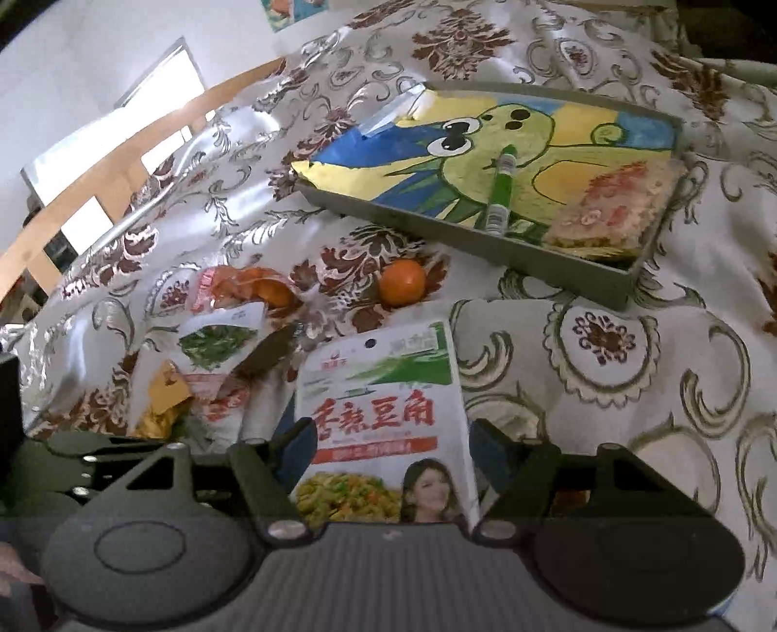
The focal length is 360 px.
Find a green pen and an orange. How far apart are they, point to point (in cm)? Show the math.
Green pen: at (495, 222), depth: about 24.3 cm
Orange: at (403, 279), depth: about 24.8 cm
Offset in the image plane: about 7.9 cm
Depth offset = 24.8 - 24.3 = 0.5 cm
Distance = sqrt(offset in the image plane^2 + depth offset^2) = sqrt(7.9^2 + 0.5^2) = 7.9 cm
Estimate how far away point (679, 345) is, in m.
0.141
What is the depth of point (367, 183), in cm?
37.4
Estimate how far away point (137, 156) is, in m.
0.506
